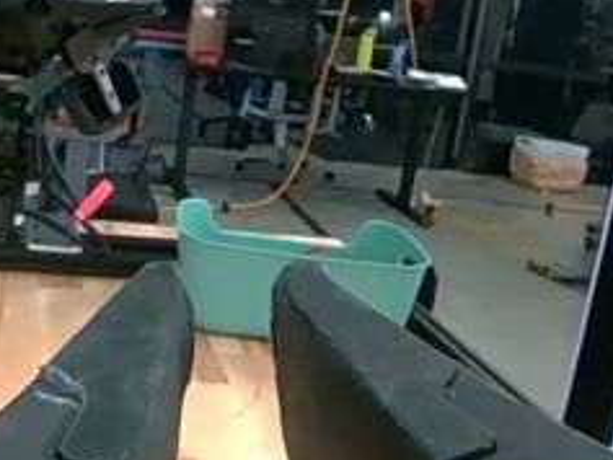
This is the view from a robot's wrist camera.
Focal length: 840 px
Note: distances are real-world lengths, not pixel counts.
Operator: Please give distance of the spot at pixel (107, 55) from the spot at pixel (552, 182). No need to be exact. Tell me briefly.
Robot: Approximately 4.9m.
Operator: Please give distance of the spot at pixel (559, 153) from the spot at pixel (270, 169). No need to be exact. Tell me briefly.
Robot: Approximately 1.7m.
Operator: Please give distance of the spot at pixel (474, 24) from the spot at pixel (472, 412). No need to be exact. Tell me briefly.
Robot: Approximately 5.0m.
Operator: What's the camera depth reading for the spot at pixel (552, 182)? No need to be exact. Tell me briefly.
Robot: Estimated at 5.2m.
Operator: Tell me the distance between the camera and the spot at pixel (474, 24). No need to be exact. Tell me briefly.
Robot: Close to 4.8m.
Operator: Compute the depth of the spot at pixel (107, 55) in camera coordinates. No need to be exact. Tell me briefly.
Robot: I'd estimate 0.6m.
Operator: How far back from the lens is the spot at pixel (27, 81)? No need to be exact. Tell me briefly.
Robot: It's roughly 0.7m from the lens.
